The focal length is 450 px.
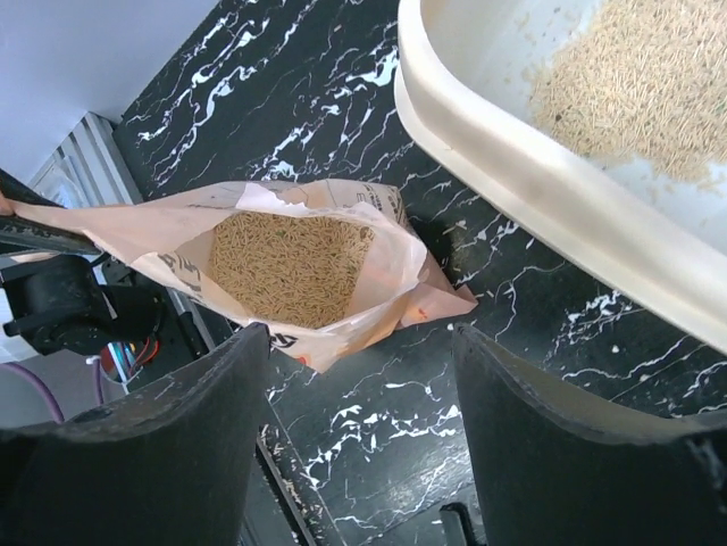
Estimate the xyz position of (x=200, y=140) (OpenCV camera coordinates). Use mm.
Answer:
(-198, -162, 522)

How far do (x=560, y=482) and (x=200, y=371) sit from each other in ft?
0.252

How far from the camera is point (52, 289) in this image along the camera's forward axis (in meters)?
0.392

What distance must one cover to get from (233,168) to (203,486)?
45.6 centimetres

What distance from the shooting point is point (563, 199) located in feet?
0.798

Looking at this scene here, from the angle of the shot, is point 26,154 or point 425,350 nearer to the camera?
point 425,350

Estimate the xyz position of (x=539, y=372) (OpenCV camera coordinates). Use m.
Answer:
(0.039, 0.021, 0.100)

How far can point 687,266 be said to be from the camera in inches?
8.77

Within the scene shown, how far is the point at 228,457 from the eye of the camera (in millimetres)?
105

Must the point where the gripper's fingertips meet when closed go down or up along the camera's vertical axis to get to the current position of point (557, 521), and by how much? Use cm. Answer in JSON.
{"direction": "down", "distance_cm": 2.2}

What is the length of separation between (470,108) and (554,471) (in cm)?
21.8

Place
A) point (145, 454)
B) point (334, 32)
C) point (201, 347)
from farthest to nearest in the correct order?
point (201, 347), point (334, 32), point (145, 454)

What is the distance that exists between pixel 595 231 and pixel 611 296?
0.369ft

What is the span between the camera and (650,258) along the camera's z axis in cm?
23.1

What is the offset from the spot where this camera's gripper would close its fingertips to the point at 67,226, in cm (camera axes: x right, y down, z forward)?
(-13.0, -4.2, 4.3)

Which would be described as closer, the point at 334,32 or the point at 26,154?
the point at 334,32

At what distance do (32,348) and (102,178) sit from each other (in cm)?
27.9

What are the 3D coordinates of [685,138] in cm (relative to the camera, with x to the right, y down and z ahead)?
(23.1, -10.1, 31.9)

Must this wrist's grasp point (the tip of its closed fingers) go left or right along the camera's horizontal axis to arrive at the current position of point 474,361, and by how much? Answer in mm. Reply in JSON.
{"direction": "right", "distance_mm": 31}

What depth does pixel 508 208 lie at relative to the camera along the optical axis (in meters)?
0.292

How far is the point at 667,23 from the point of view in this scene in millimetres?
325

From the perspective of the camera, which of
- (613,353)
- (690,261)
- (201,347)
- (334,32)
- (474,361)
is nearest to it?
(474,361)

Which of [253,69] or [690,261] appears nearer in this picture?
[690,261]

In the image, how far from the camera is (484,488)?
11.4 cm

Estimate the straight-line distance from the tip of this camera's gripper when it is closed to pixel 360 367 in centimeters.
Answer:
27.2

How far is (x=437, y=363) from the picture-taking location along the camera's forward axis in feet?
1.263

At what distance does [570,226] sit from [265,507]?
38.2cm
